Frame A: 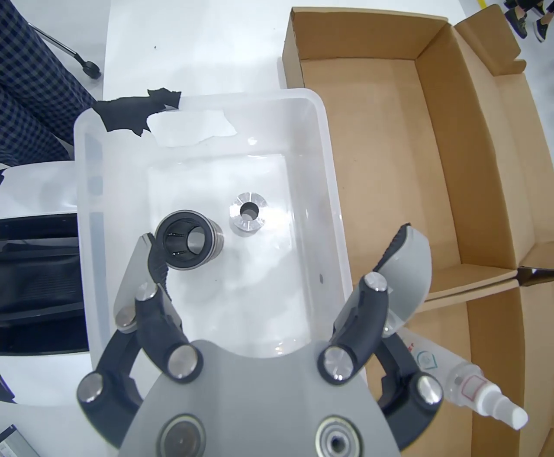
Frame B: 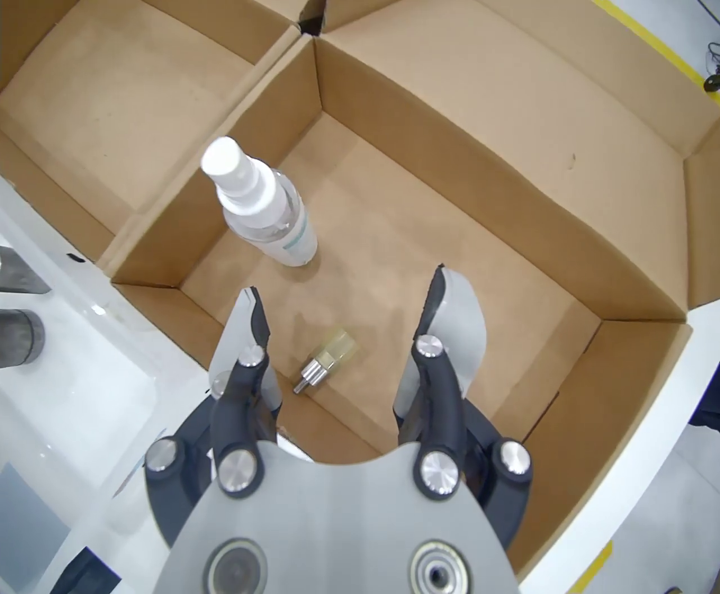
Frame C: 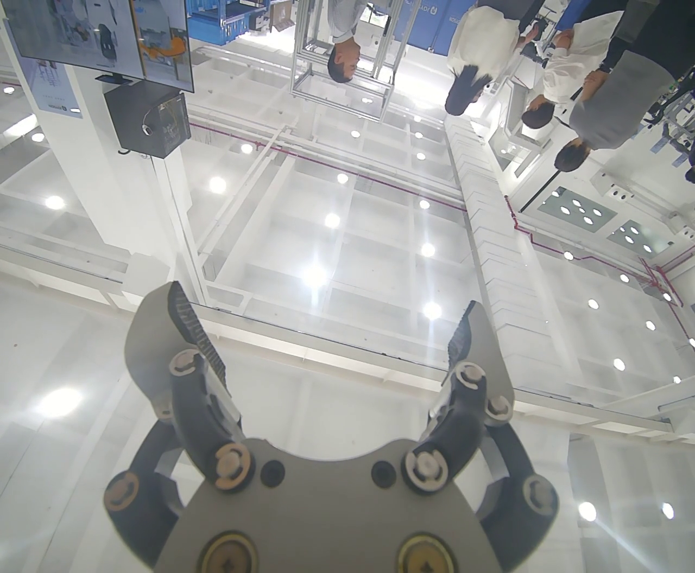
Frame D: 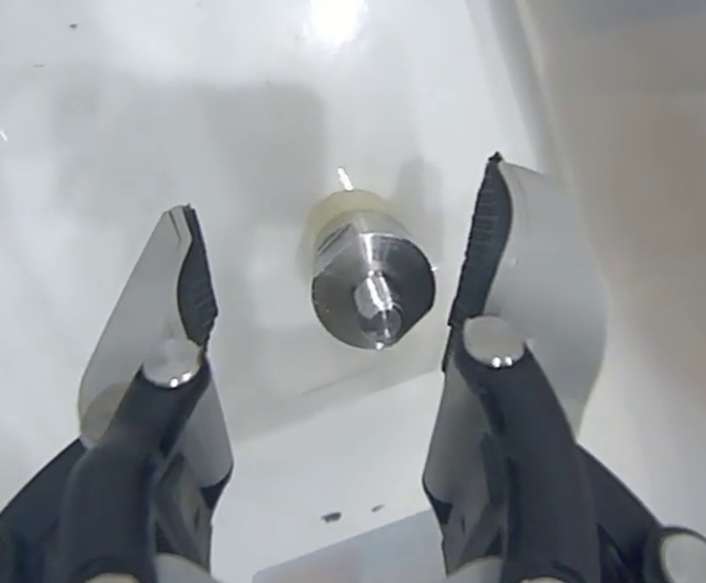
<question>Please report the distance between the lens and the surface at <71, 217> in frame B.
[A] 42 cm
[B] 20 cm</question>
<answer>[B] 20 cm</answer>
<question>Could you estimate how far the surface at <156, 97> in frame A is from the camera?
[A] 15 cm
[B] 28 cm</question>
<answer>[A] 15 cm</answer>
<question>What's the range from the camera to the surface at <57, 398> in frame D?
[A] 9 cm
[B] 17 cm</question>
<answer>[B] 17 cm</answer>
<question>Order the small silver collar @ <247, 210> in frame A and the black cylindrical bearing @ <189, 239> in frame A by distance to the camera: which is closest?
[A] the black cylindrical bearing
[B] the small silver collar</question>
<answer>[B] the small silver collar</answer>
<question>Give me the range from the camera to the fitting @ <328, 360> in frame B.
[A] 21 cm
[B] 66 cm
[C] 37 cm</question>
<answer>[A] 21 cm</answer>
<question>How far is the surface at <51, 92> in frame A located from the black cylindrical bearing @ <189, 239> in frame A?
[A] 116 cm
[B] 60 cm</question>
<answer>[B] 60 cm</answer>
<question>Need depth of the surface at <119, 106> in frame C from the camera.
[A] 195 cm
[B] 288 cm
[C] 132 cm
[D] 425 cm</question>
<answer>[C] 132 cm</answer>
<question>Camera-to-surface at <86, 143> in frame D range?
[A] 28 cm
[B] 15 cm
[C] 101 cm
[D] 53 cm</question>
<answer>[B] 15 cm</answer>
